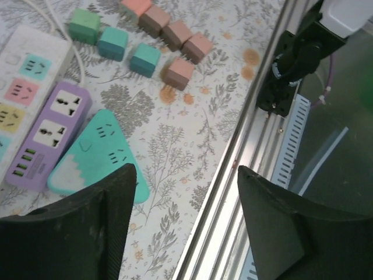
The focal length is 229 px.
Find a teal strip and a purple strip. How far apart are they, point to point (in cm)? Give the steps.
Teal strip: at (96, 166), depth: about 31.5 cm
Purple strip: at (49, 131), depth: about 31.8 cm
Difference in the image plane: about 8.3 cm
Depth difference = 31.8 - 31.5 = 0.3 cm
Total distance = sqrt(difference in the image plane^2 + depth difference^2) = sqrt(8.3^2 + 0.3^2) = 8.3 cm
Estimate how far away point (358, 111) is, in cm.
51.8
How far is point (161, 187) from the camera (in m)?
0.371
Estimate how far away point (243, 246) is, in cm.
38.4
